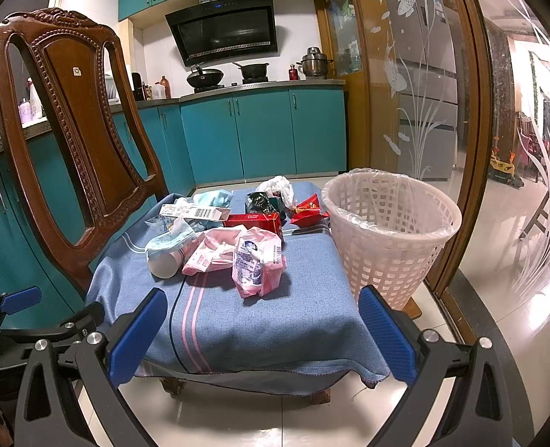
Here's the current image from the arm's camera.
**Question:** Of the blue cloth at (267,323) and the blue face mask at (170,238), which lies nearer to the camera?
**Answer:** Between the blue cloth at (267,323) and the blue face mask at (170,238), the one closer to the camera is the blue cloth.

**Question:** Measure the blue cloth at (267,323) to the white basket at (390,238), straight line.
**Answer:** As the crow flies, the blue cloth at (267,323) to the white basket at (390,238) is 20.2 cm.

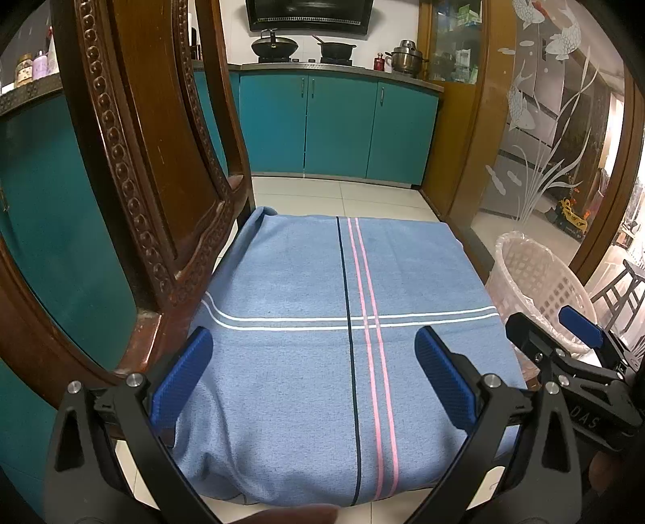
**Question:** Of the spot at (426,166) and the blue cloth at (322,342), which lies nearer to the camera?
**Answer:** Between the spot at (426,166) and the blue cloth at (322,342), the one closer to the camera is the blue cloth at (322,342).

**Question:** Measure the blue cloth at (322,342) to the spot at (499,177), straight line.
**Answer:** As the crow flies, the blue cloth at (322,342) to the spot at (499,177) is 107.4 cm.

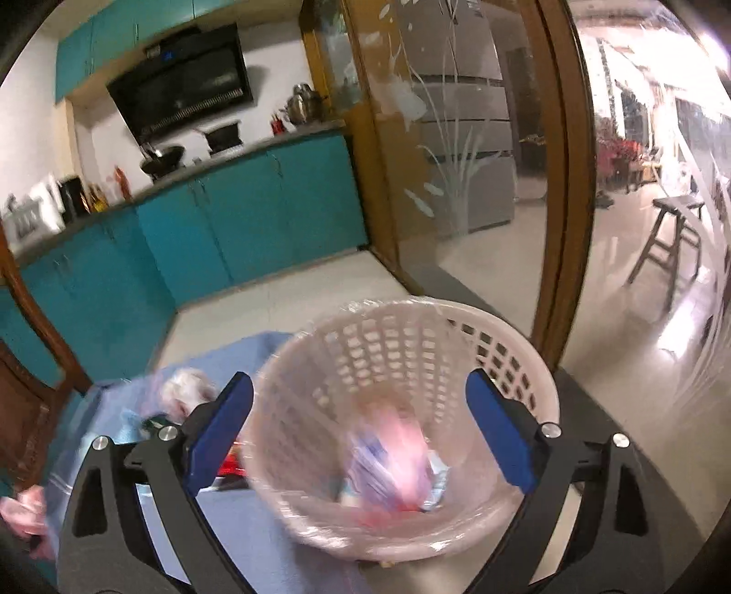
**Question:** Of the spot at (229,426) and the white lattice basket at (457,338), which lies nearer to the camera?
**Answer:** Between the spot at (229,426) and the white lattice basket at (457,338), the one closer to the camera is the spot at (229,426).

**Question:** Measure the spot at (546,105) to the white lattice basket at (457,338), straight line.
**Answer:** As the crow flies, the spot at (546,105) to the white lattice basket at (457,338) is 37.9 cm.

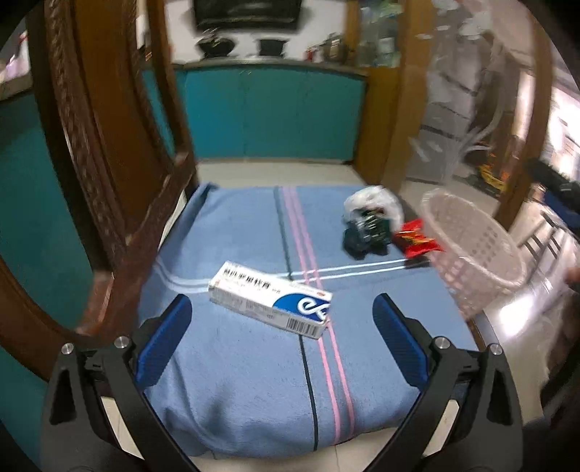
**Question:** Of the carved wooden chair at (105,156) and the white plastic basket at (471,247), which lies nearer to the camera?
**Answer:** Between the carved wooden chair at (105,156) and the white plastic basket at (471,247), the one closer to the camera is the carved wooden chair.

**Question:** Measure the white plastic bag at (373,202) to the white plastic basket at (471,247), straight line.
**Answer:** As the crow flies, the white plastic bag at (373,202) to the white plastic basket at (471,247) is 34.6 cm.

